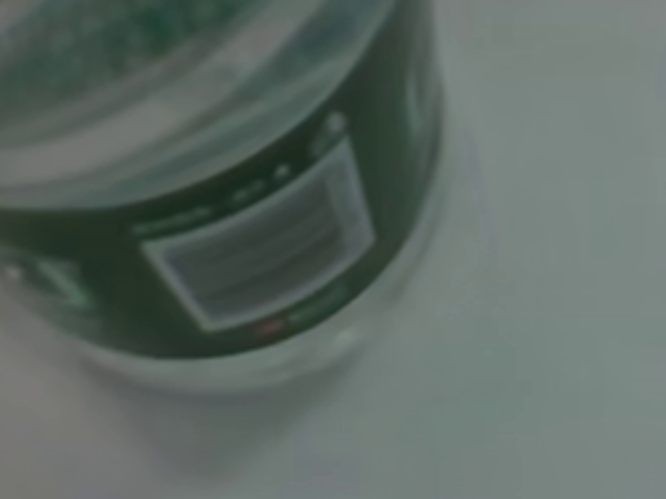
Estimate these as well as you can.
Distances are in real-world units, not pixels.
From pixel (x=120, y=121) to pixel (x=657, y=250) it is 10.4 centimetres.
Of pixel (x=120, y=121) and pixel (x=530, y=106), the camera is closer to pixel (x=120, y=121).
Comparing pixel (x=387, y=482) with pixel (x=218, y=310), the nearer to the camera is pixel (x=218, y=310).
